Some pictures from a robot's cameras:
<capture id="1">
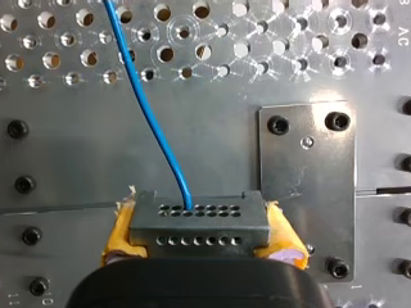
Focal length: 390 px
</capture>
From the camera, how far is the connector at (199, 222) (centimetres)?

11.3

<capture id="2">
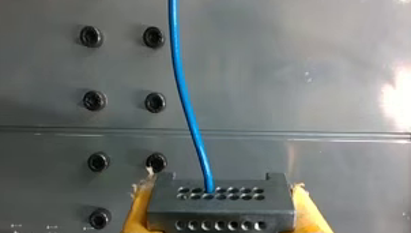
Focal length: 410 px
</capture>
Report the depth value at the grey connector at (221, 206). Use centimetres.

11.6

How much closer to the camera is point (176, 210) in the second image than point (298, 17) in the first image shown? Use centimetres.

8.7

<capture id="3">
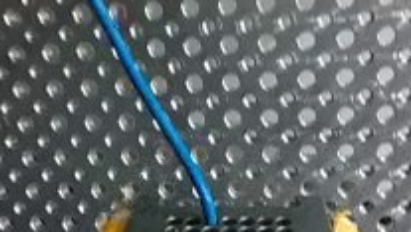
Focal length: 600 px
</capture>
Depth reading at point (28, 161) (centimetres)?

35.1

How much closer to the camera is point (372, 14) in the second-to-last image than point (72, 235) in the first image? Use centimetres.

3.2

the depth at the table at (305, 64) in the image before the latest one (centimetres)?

19.1

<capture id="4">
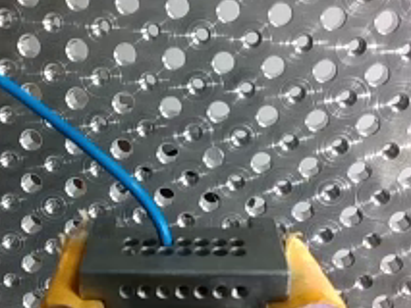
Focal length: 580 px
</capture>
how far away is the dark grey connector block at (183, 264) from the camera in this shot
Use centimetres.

12.2

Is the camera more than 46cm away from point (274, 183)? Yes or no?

no

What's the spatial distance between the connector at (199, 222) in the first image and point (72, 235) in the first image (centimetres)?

13.0

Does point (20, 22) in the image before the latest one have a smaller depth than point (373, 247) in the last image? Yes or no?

no

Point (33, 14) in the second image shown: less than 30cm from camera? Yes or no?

yes

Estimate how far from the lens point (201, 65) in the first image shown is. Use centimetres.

20.5

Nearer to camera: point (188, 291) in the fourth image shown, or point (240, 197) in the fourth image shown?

point (188, 291) in the fourth image shown

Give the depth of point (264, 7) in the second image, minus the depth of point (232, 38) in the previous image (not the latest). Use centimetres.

-12.6

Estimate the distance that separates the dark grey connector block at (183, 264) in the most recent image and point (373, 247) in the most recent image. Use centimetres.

15.4

